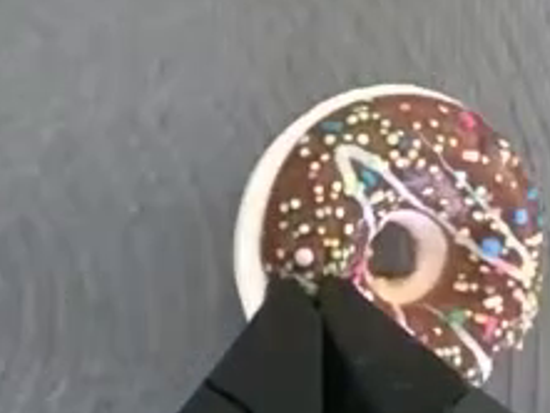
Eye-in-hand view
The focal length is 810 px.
Input: between point (73, 334) and point (513, 140) which is further from camera
Output: point (513, 140)
Input: Which of point (546, 252) or point (252, 361) is the shorter distance from the camera?
Output: point (252, 361)
Input: depth of point (384, 55)
Output: 15.3 cm
Input: Tell me the distance between point (252, 361) and point (163, 381).
Output: 5.6 cm
Input: Compute the depth of point (327, 332) in camera coordinates.
Output: 9.0 cm
Input: What's the z-distance of point (163, 381) from the camera?
Output: 13.3 cm
Input: Estimate the true distance between point (327, 332) and point (513, 140).
Output: 8.2 cm
